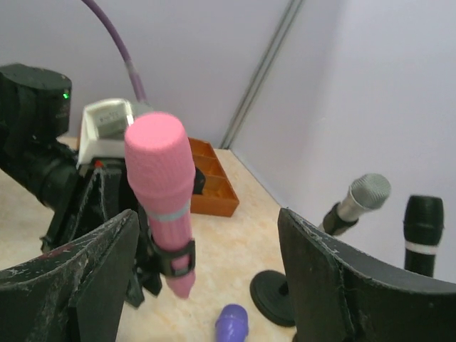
Do I correct left or right to get aligned with the pink microphone at (160, 169)?
Answer: left
At what distance from the camera does the purple microphone at (232, 322) appear?
Answer: 436 mm
does the gripper need to shift left to line up with the purple microphone at (232, 322)
Answer yes or no.
Answer: no
With 100 mm more along my pointing direction, would I still be short of the pink microphone at (160, 169)? Answer yes or no.
Answer: no
